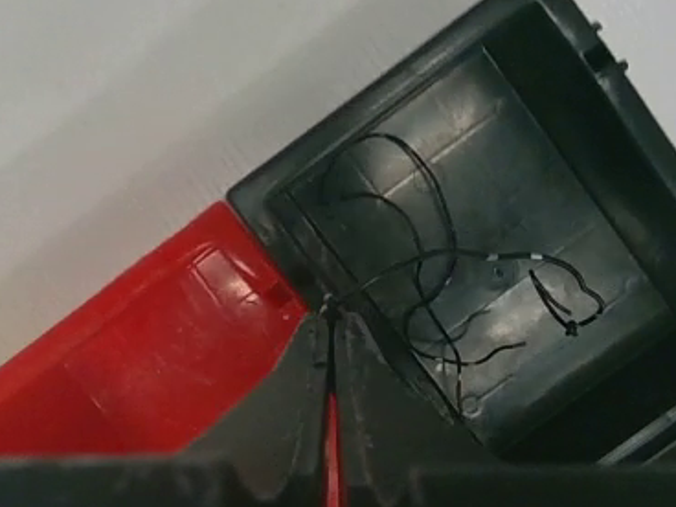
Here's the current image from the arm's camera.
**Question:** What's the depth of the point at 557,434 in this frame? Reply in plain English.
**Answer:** It's 28.8 cm away.

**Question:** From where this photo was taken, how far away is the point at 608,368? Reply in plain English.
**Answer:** 29.7 cm.

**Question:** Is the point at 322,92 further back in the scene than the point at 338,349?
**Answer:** Yes

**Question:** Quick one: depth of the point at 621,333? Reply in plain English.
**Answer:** The depth is 29.6 cm.

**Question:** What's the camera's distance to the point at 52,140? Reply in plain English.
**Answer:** About 29.5 cm.

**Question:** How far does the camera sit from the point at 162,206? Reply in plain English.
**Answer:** Close to 29.8 cm.

